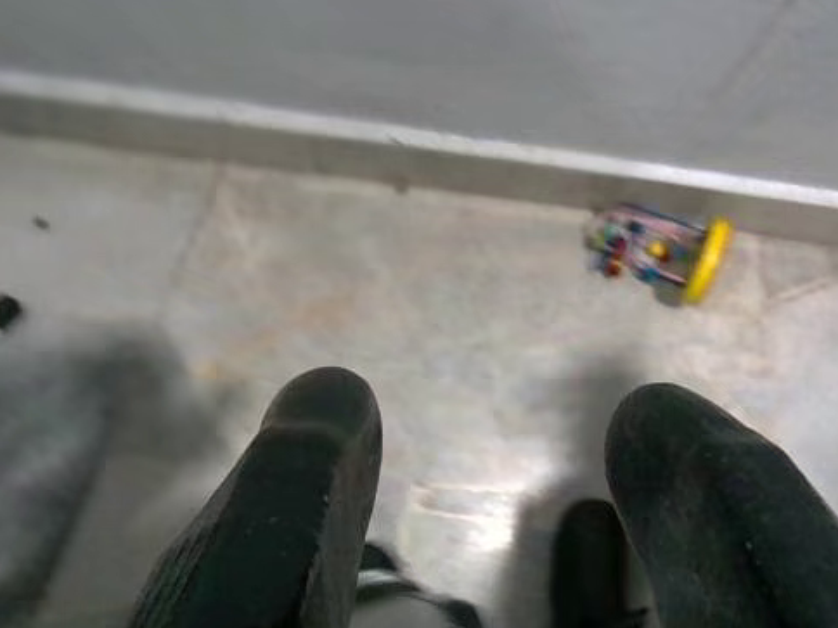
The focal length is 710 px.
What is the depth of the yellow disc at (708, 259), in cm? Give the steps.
True size ≈ 8.0 cm
Edge pixels: (691, 302), (725, 219)
Size in pixels = √((725 − 691)² + (302 − 219)²) = 90 px
Distance from the camera = focal length × true size ÷ size in pixels = 710 × 8.0 ÷ 90 = 63.1 cm
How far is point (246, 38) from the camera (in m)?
0.51
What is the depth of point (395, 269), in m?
0.69
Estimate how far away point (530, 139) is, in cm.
61.0
